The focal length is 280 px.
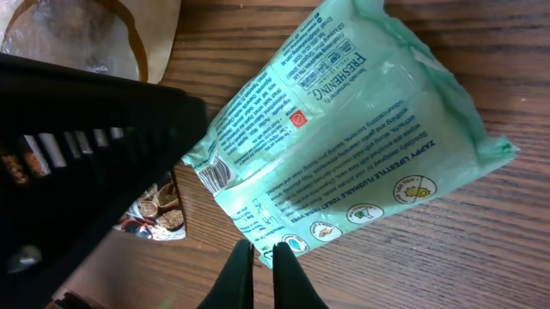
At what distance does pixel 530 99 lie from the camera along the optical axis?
0.285 feet

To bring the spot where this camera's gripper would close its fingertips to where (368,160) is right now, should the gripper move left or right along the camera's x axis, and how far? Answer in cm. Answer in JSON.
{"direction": "right", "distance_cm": 3.2}

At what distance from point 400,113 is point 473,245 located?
0.239 feet

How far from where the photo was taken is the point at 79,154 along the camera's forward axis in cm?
7.1

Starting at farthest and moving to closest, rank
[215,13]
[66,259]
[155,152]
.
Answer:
[215,13], [155,152], [66,259]

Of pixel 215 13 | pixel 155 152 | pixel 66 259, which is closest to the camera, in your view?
pixel 66 259

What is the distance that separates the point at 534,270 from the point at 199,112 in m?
0.141

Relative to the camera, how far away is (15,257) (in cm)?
6.5

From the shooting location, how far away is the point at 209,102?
0.147m

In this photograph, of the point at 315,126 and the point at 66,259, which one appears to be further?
the point at 315,126

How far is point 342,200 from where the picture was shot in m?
0.100

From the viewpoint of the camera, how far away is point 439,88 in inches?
3.10

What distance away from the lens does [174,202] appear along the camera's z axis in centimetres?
18.8

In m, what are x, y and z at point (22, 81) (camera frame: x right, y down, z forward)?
(-0.054, -0.015, 0.060)

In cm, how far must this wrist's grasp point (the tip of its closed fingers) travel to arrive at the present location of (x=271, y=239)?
3.1

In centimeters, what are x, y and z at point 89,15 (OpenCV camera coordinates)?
(-8.9, -6.8, 13.5)

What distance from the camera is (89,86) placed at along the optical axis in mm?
72

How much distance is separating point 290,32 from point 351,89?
43 millimetres

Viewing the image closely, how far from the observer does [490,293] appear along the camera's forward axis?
4.61 inches

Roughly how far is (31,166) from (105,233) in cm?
3.0

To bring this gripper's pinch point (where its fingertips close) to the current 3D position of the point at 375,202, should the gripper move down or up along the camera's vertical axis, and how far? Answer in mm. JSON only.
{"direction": "up", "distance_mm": 18}

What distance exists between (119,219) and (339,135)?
0.250 feet

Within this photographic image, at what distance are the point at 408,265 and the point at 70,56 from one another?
197 millimetres

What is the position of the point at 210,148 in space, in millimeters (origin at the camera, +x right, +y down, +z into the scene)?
(-29, -2, 130)

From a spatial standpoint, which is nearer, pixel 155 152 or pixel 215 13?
pixel 155 152

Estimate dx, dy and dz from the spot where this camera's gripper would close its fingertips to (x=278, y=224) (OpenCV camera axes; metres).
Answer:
(0.003, -0.005, 0.023)
